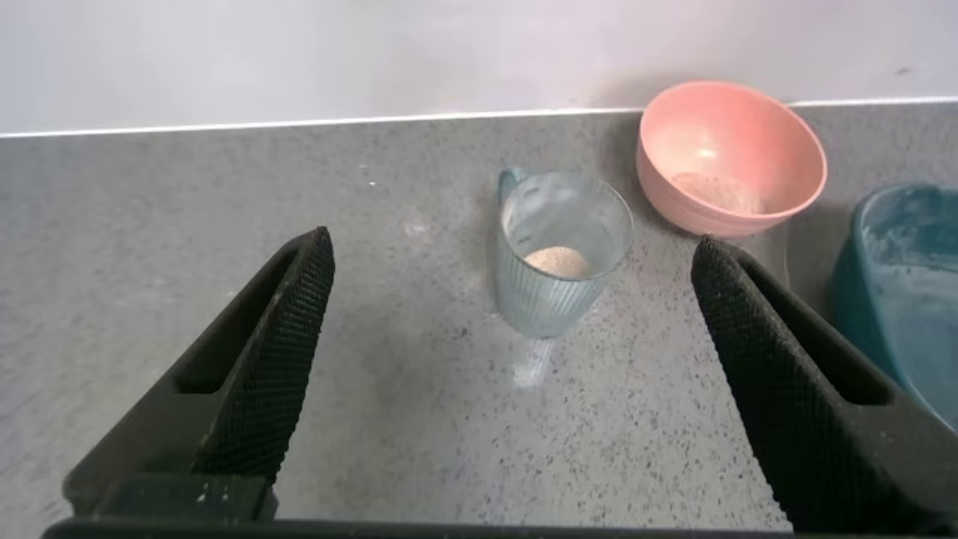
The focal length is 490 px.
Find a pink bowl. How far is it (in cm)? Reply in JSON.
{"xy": [731, 154], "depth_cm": 43.8}
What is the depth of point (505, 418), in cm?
34.5
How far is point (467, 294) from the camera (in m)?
0.394
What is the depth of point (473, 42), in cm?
43.3
